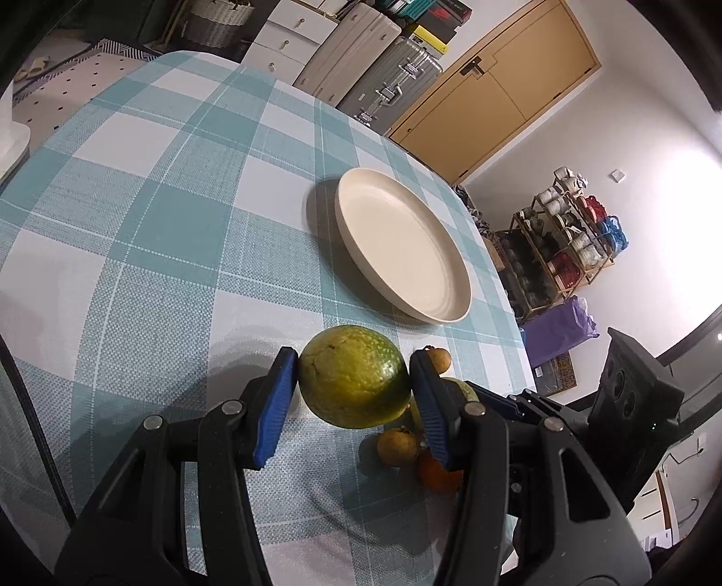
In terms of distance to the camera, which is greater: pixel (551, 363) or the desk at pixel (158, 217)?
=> Pixel (551, 363) is farther.
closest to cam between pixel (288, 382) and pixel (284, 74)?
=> I'd say pixel (288, 382).
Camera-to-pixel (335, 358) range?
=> Approximately 10.7 centimetres.
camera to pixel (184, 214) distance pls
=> Depth: 16.1 centimetres.
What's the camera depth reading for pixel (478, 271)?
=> The camera is 44.8 centimetres from pixel (478, 271).
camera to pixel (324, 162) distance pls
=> I'd say 30.9 centimetres.
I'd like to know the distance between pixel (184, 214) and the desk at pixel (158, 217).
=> Close to 1.9 centimetres.
